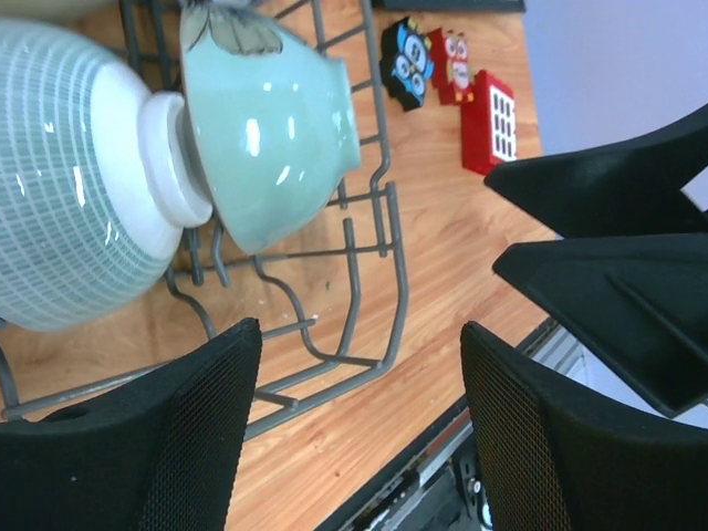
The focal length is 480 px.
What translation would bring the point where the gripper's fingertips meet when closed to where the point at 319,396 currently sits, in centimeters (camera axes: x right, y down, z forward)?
(-1.7, 3.8, 6.2)

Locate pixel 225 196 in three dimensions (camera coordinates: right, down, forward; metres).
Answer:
(-0.052, -0.028, 0.193)

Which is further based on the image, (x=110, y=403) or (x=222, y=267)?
(x=222, y=267)

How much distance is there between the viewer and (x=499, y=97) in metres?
0.50

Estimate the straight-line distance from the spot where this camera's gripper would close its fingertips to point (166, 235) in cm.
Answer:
8.1

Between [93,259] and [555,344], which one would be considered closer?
[93,259]

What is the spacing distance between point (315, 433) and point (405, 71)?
0.30 meters

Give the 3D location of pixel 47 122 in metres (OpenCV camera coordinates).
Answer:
(-0.087, -0.041, 0.136)

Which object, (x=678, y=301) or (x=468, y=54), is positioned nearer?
(x=678, y=301)

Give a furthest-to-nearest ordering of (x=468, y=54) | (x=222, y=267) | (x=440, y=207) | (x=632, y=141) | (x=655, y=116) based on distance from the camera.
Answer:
(x=655, y=116) → (x=468, y=54) → (x=440, y=207) → (x=222, y=267) → (x=632, y=141)

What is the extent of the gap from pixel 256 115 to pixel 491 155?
13.57 inches

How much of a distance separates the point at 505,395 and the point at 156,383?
71 millimetres

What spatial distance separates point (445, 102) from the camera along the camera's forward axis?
47.1 centimetres

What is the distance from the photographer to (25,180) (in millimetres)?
133

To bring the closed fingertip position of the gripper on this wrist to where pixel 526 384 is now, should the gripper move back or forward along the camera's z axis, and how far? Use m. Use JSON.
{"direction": "back", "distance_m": 0.058}

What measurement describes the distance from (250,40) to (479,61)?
1.369 feet

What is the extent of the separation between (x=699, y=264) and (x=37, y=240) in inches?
7.76

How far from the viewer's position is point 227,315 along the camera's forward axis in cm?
28.2

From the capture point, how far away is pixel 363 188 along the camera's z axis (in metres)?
0.38

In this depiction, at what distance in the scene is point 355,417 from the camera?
35.7 centimetres

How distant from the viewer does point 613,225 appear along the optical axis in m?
0.23

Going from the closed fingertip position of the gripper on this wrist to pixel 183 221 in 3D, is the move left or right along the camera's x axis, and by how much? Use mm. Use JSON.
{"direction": "left", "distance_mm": 64}

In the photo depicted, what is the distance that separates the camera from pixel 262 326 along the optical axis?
300 mm

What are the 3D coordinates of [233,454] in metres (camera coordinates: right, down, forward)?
(-0.030, 0.047, 0.119)

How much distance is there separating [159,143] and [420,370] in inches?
12.62

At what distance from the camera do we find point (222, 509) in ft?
0.36

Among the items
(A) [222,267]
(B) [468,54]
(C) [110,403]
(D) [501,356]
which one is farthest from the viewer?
(B) [468,54]
